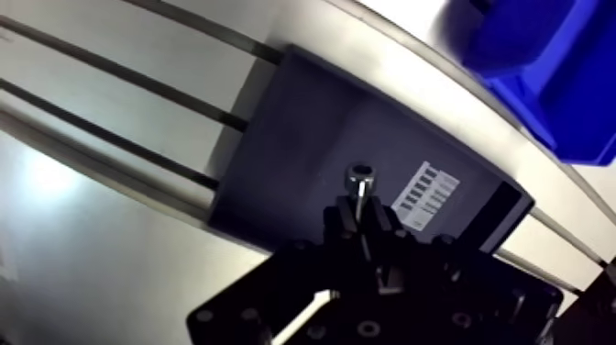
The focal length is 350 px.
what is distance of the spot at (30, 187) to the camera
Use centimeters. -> That's 23.2 cm.
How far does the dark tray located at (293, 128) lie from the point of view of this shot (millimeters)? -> Around 221 mm.
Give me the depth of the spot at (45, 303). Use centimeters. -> 30.4 cm from the camera.
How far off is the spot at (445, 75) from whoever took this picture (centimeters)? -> 20.9 cm.
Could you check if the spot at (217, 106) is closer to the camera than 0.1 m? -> No.
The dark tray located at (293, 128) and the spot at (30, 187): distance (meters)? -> It comes to 0.223 m.
